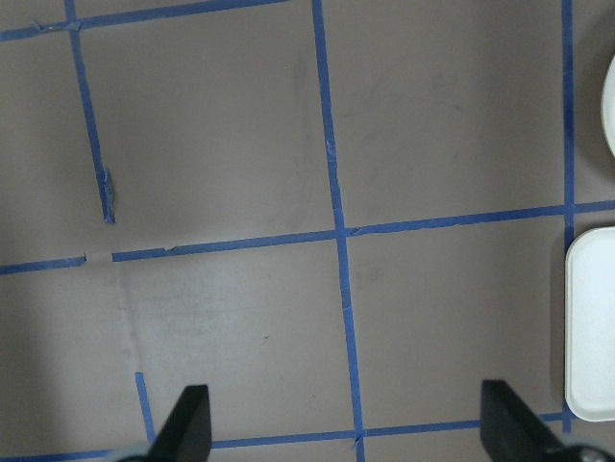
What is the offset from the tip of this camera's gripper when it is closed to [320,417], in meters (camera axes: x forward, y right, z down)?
(0.359, 0.001, 0.158)

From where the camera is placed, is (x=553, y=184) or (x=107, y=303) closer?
(x=553, y=184)

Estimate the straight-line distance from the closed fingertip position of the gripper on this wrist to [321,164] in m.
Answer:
0.327

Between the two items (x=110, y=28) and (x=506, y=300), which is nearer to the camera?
(x=110, y=28)

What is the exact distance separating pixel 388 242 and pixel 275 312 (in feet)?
0.480

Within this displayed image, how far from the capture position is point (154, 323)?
50.2 centimetres

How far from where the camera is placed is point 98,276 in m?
0.493

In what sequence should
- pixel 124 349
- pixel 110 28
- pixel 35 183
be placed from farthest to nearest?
pixel 124 349, pixel 35 183, pixel 110 28

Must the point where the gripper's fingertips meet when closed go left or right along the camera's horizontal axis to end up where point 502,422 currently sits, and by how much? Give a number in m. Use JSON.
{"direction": "right", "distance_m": 0.044}

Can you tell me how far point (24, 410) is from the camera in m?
0.530

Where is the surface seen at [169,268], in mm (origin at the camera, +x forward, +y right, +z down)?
(488, -153, 40)

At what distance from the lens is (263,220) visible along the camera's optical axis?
0.475m

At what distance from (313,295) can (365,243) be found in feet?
0.265

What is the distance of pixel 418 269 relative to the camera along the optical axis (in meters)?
0.481

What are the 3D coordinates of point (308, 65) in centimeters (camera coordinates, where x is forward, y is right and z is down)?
(44.3, -0.1, -16.3)

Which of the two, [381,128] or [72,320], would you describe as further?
[72,320]

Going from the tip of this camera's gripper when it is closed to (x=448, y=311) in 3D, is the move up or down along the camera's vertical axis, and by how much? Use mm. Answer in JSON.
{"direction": "down", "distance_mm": 30}

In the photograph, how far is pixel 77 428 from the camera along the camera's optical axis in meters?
0.533

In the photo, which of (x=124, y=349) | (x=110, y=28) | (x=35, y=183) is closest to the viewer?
(x=110, y=28)

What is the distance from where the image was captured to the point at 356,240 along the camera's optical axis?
18.76 inches

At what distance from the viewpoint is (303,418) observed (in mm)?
520

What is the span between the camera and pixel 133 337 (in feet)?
1.660

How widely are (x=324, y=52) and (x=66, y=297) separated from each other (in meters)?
0.385

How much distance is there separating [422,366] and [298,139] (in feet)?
0.937

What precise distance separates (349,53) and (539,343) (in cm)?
37.2

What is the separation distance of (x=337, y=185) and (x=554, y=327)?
0.936 feet

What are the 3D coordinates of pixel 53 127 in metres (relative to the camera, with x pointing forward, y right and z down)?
(0.462, -0.266, -0.107)
